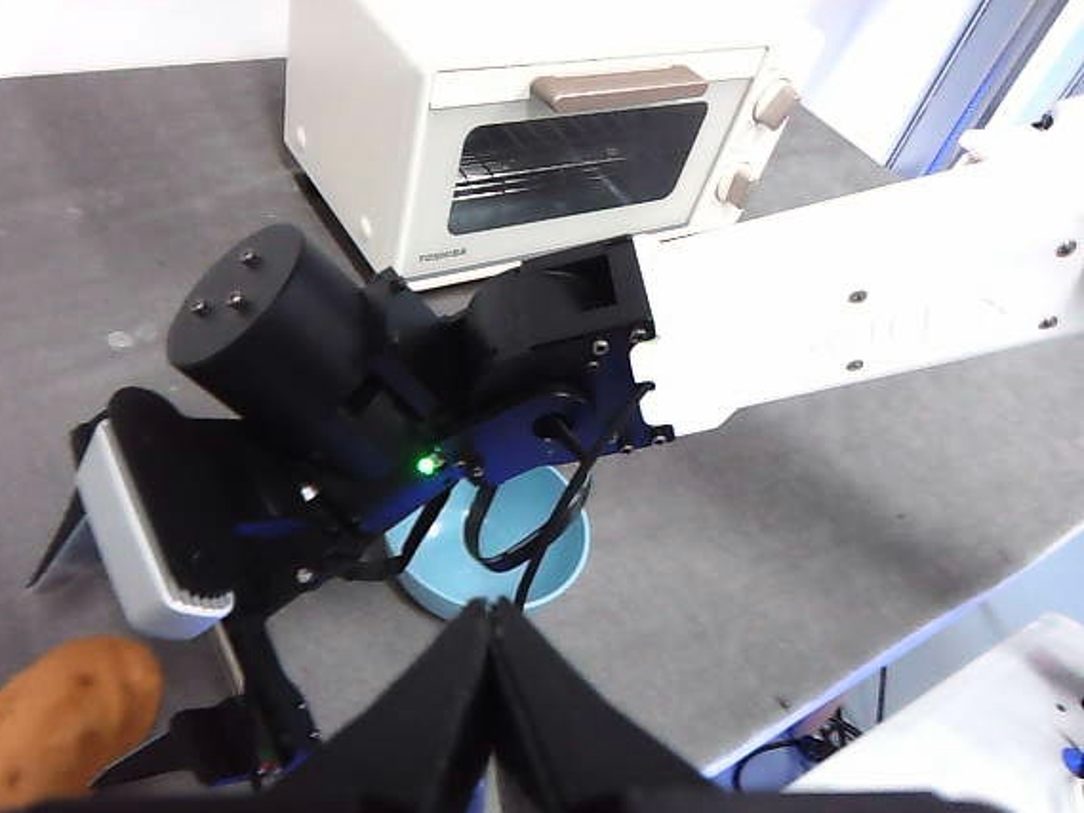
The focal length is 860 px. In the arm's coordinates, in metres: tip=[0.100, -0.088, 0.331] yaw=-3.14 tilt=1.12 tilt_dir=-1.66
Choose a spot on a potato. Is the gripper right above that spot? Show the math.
Potato: at (63, 722)
Spot straight below the gripper: below the image
Error right in the image ≈ -0.133 m
Error up in the image ≈ 0.107 m
Image right, in the arm's axes = (cos(yaw), sin(yaw)) = (cos(-3.14), sin(-3.14)) = (-1.000, -0.002)
Image up, in the arm's axes = (-sin(yaw), cos(yaw)) = (0.002, -1.000)
Move = error right × image right + error up × image up = -0.133 × (-1.000, -0.002) + 0.107 × (0.002, -1.000) = (0.133, -0.107) m
Goal = tip + move = (0.100, -0.088) + (0.133, -0.107) = (0.233, -0.195) m
Distance to move = √(0.133² + (-0.107)²) = 0.171 m
Lined up (within 0.02 m)? 0.171 ≥ 0.02, so no
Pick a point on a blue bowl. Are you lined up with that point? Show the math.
Blue bowl: at (524, 505)
Spot straight below the gripper: below the image
Error right in the image ≈ 0.078 m
Error up in the image ≈ 0.279 m
Image right, in the arm's axes = (cos(yaw), sin(yaw)) = (cos(-3.14), sin(-3.14)) = (-1.000, -0.002)
Image up, in the arm's axes = (-sin(yaw), cos(yaw)) = (0.002, -1.000)
Move = error right × image right + error up × image up = 0.078 × (-1.000, -0.002) + 0.279 × (0.002, -1.000) = (-0.077, -0.279) m
Goal = tip + move = (0.100, -0.088) + (-0.077, -0.279) = (0.023, -0.367) m
Distance to move = √((-0.077)² + (-0.279)²) = 0.289 m
Lined up (within 0.02 m)? 0.289 ≥ 0.02, so no
